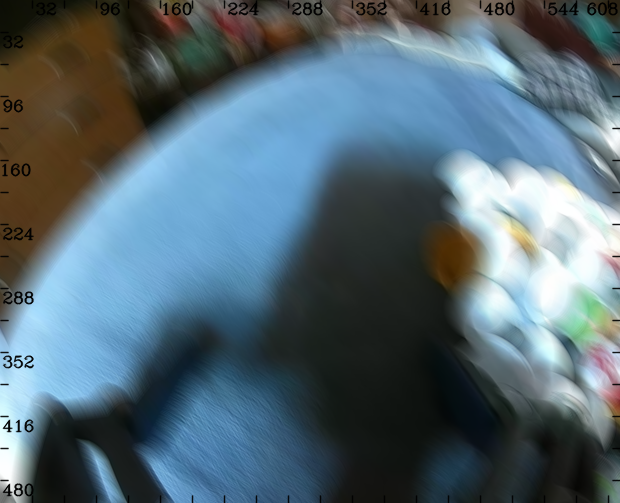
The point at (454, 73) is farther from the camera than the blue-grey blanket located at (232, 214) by 25.0 centimeters.
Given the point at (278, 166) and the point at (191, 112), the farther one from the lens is the point at (191, 112).
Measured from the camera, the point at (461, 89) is 33.2 centimeters away.
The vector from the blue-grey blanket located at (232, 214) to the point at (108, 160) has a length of 78.4 centimeters.
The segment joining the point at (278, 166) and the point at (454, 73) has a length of 49.0 centimeters.
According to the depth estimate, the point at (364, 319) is 11.2 centimeters from the camera.
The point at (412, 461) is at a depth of 7.2 centimeters.
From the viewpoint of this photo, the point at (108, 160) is 62.1 centimeters away.
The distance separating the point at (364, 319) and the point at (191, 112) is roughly 29.1 centimeters.
